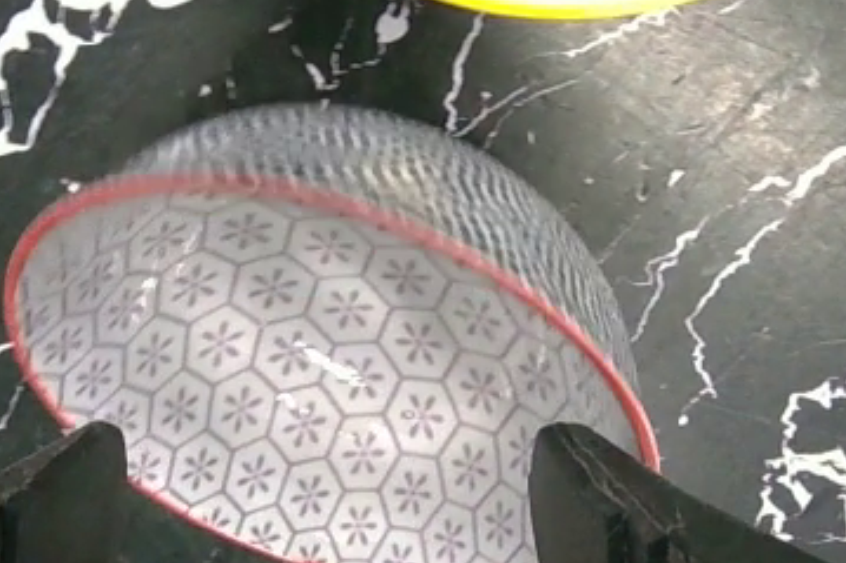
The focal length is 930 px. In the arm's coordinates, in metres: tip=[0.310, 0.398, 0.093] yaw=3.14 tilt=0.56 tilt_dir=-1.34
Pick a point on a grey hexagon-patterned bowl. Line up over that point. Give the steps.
Grey hexagon-patterned bowl: at (326, 314)
Spot straight below the gripper: (378, 306)
Offset right in the image ≈ -0.012 m
Offset up in the image ≈ -0.003 m
Image right, in the arm's axes = (cos(yaw), sin(yaw)) = (cos(3.14), sin(3.14)) = (-1.000, 0.002)
Image up, in the arm's axes = (-sin(yaw), cos(yaw)) = (-0.002, -1.000)
Move = offset right · image right + offset up · image up = -0.012 · (-1.000, 0.002) + (-0.003) · (-0.002, -1.000) = (0.012, 0.003) m
Target = tip + move = (0.310, 0.398) + (0.012, 0.003) = (0.322, 0.401) m
Length of the move = √(0.012² + 0.003²) = 0.012 m
Already lined up (within 0.02 m)? 0.012 < 0.02, so yes
